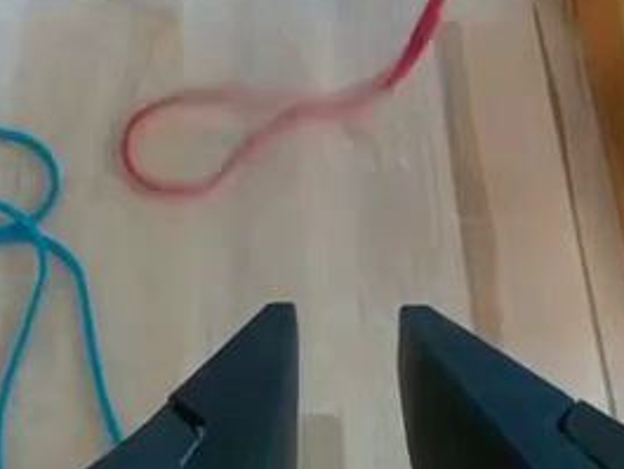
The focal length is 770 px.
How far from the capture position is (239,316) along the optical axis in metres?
0.207

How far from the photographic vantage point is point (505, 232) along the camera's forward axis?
0.246 metres

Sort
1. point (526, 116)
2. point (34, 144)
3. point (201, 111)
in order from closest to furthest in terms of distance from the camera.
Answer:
point (34, 144)
point (201, 111)
point (526, 116)

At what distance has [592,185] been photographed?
0.265 metres

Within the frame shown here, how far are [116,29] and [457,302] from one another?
0.130 metres

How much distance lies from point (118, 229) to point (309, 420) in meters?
0.072

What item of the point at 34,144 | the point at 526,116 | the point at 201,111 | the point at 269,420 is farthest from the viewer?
the point at 526,116

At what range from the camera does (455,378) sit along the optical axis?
0.085 m

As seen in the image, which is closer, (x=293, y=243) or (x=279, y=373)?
(x=279, y=373)

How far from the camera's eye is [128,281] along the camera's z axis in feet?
0.658

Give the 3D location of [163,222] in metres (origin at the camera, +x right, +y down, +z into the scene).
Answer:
(-0.041, -0.003, 0.209)

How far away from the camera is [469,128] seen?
256 mm

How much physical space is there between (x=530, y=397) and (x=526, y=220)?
179 millimetres

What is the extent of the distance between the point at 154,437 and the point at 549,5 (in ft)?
0.871

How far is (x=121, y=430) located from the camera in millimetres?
188

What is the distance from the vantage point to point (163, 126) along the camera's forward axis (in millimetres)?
219

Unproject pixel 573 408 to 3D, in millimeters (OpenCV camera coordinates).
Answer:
(26, 17, 76)

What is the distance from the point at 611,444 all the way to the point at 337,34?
0.660 ft

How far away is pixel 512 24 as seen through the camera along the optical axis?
0.913ft

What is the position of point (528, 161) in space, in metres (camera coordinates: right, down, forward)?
(0.073, -0.025, 0.259)

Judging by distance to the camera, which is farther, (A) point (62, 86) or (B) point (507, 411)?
(A) point (62, 86)

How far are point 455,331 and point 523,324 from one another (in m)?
0.147

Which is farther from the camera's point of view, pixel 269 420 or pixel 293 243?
pixel 293 243
